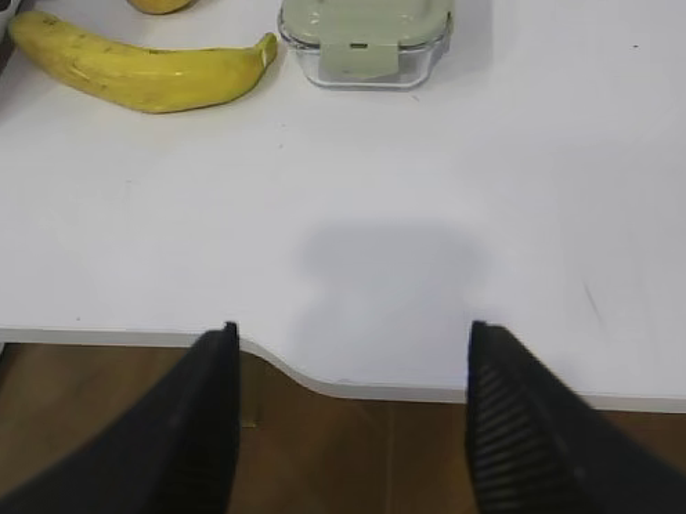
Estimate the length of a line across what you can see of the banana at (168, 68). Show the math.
True size ≈ 15.6 cm
Opposite edges: (28, 55), (259, 77)
Size in pixels = sqrt((259 - 28)^2 + (77 - 55)^2) = 232 px
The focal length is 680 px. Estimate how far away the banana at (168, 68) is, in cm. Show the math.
Distance from the camera = focal length * true size / size in pixels = 680 * 15.6 / 232 = 45.7 cm
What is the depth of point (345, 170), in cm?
40.7
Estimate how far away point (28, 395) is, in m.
1.226
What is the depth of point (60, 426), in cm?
118.8
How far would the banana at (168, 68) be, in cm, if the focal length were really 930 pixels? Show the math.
Distance from the camera = focal length * true size / size in pixels = 930 * 15.6 / 232 = 62.5 cm
